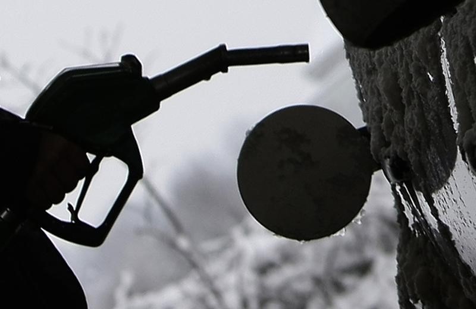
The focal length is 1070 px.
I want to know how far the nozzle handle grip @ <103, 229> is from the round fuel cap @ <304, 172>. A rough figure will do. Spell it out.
twenty-nine centimetres
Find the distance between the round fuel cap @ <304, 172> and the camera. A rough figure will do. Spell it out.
one hundred thirty-five centimetres
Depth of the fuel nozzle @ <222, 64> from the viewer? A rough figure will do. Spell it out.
one hundred nineteen centimetres
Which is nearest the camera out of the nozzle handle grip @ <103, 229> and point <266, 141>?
the nozzle handle grip @ <103, 229>
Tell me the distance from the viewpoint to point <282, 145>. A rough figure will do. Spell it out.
one hundred thirty-six centimetres
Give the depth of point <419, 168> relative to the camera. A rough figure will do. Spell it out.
one hundred twenty-two centimetres
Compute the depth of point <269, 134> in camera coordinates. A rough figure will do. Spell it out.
one hundred thirty-six centimetres
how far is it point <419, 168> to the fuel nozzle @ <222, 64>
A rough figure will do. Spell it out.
twenty-five centimetres
